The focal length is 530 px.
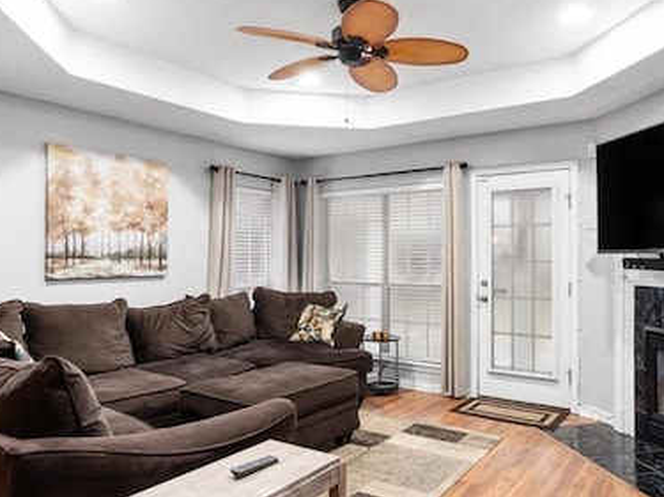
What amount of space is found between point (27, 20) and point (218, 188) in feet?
8.20

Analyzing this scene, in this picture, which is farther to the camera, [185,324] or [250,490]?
[185,324]

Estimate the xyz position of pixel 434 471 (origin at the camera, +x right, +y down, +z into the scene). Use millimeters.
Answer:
(635, 1367, 3126)

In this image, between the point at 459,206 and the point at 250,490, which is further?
the point at 459,206

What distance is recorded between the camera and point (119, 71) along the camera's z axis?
12.6ft

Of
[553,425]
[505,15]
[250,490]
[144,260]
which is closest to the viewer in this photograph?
[250,490]

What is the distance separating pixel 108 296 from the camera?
4539mm

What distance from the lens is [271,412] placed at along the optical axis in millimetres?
2040

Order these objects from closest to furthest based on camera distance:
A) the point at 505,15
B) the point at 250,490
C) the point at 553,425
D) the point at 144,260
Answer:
1. the point at 250,490
2. the point at 505,15
3. the point at 553,425
4. the point at 144,260

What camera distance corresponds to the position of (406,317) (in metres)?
5.50

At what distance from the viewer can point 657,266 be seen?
3.32 m

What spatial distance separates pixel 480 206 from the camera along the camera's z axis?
497 centimetres

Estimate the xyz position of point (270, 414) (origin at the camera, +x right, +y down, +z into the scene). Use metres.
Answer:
(-0.23, 0.64, 2.02)

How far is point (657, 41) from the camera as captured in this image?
2943 mm

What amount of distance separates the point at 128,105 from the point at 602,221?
12.1 feet

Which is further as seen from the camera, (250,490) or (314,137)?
(314,137)

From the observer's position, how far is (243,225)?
5823mm

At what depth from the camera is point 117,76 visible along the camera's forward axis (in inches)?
151

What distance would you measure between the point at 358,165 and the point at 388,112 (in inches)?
44.4

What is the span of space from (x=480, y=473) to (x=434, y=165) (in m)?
3.09

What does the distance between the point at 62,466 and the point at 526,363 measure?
4.11 metres

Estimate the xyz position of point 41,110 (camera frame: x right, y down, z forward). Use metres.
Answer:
(-2.16, -1.03, 4.16)

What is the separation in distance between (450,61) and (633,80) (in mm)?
1439
